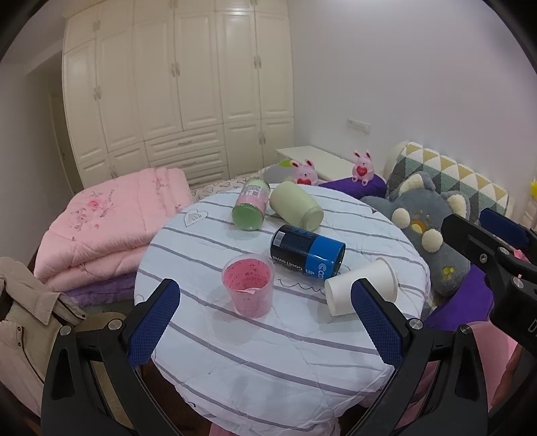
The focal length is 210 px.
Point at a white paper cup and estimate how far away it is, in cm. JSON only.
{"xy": [379, 273], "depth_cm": 22.8}
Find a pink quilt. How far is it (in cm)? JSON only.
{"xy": [99, 239], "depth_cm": 66.0}
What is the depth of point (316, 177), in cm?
81.9
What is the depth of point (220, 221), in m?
0.462
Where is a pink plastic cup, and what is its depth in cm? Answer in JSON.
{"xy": [248, 276], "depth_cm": 28.9}
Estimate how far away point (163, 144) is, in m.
1.702
